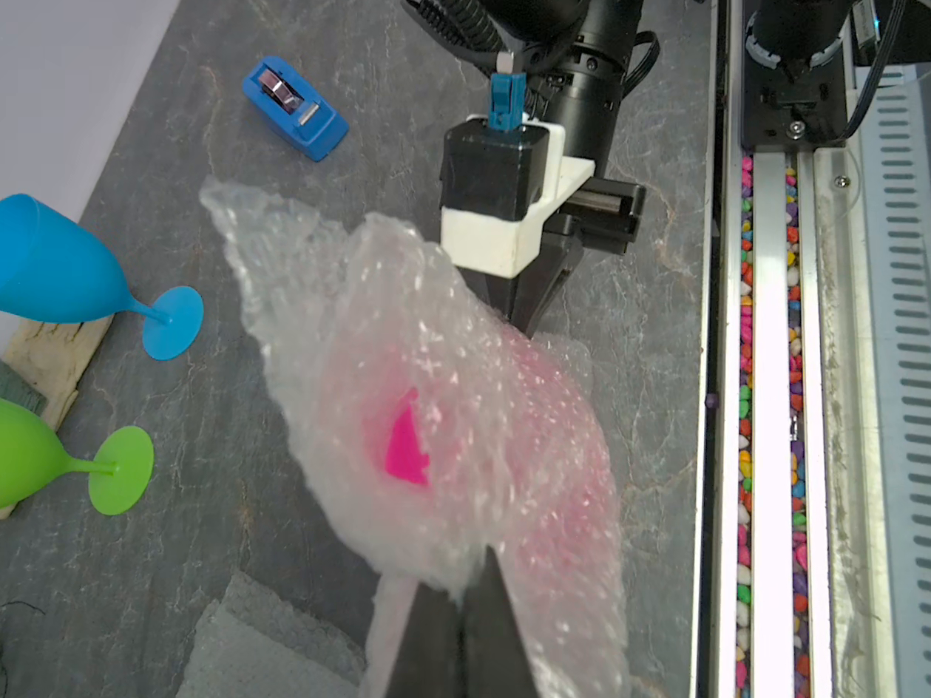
If the aim is to nudge the blue tape dispenser so it ends up further from the blue goblet, should the gripper contact the blue tape dispenser on its left or right side from the camera's perspective? -> left
If objects were handed over in order from the top of the image to the bottom, which of the blue goblet or the blue tape dispenser would be handed over last? -> the blue goblet
Scanning the image column by column from right to left, which do you reach first, the blue goblet or the blue tape dispenser? -> the blue tape dispenser
